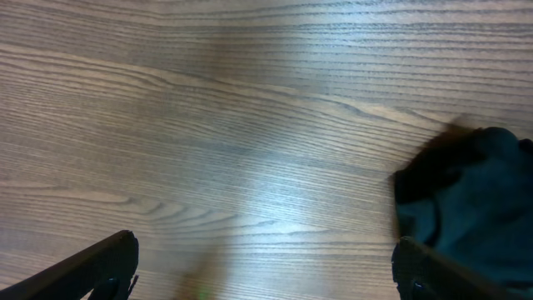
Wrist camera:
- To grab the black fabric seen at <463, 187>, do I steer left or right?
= right
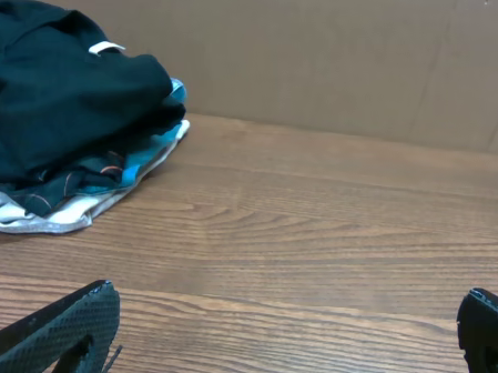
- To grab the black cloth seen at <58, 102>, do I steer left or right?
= left
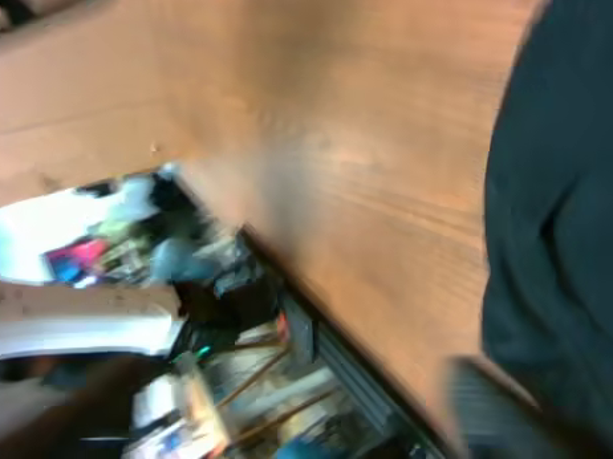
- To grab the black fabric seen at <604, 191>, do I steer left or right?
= right
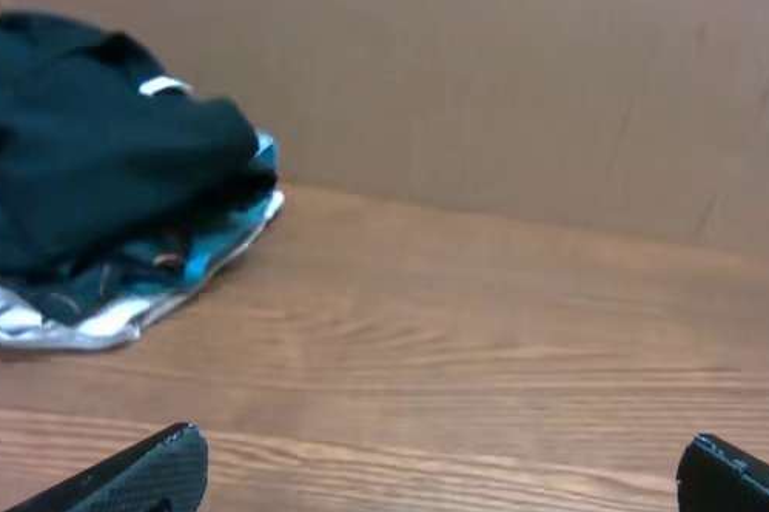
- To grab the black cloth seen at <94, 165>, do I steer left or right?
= left
